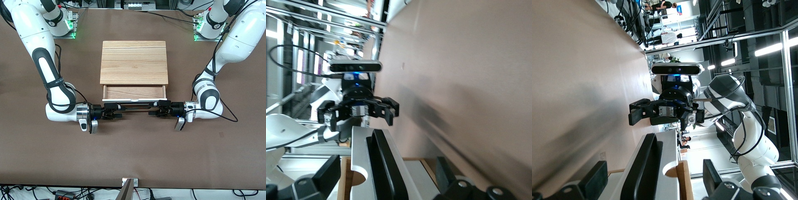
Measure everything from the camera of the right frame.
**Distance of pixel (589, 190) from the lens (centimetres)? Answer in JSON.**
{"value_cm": 12}

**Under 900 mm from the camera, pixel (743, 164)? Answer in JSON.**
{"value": true}

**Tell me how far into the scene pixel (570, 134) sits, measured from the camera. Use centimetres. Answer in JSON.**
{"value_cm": 30}

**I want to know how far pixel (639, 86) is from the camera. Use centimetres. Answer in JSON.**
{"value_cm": 96}

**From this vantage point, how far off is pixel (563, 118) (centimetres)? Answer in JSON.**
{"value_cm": 29}

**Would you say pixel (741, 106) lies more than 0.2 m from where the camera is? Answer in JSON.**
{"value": true}

